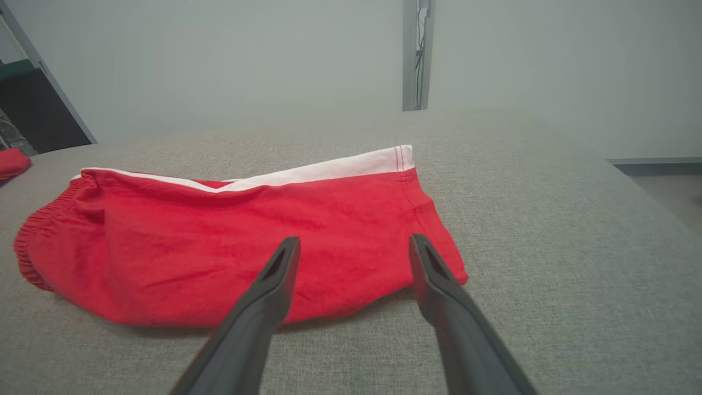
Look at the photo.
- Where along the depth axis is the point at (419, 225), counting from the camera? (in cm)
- 20.7 cm
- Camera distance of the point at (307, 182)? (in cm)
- 24.9 cm
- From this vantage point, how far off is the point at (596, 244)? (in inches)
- 7.6 in
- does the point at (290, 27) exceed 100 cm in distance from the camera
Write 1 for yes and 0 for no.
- 0
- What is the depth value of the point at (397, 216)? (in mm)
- 214 mm
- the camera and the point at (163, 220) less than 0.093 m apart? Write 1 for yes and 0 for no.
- 0
